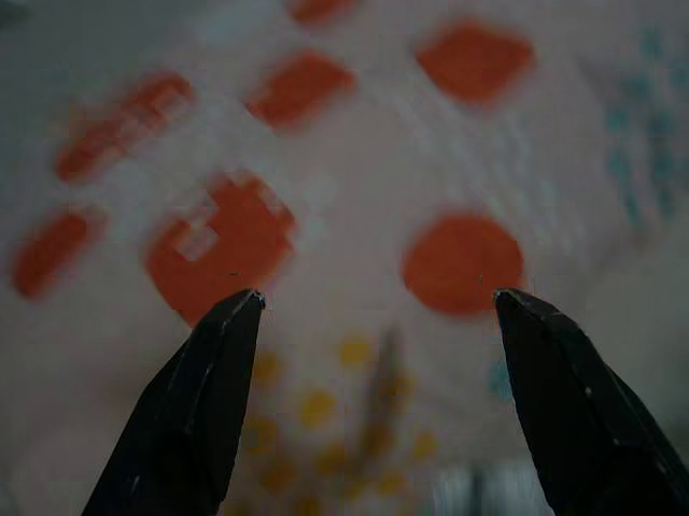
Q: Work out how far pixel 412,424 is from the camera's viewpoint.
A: 189 mm.
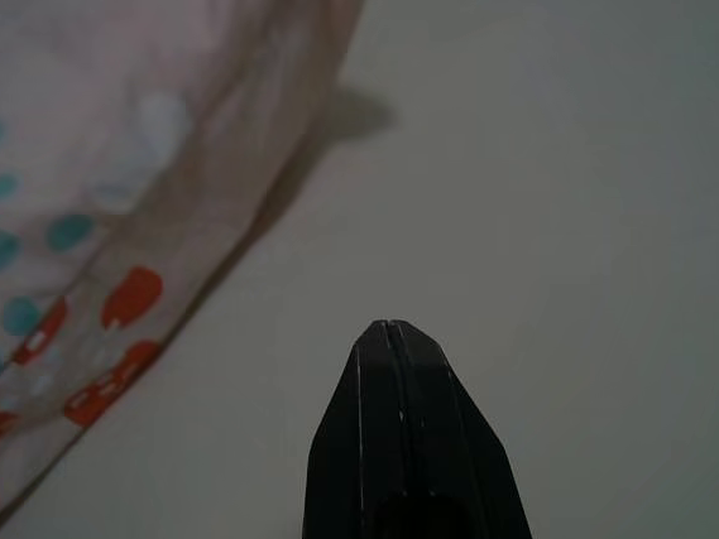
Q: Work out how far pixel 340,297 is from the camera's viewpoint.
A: 260 mm.
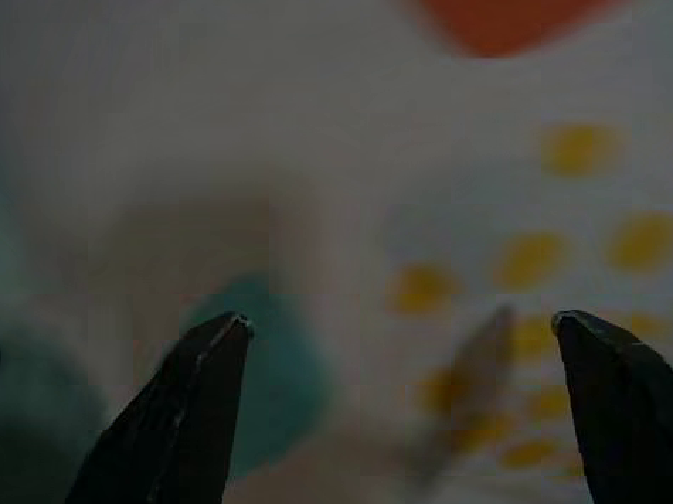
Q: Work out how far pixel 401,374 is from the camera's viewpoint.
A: 161 mm.
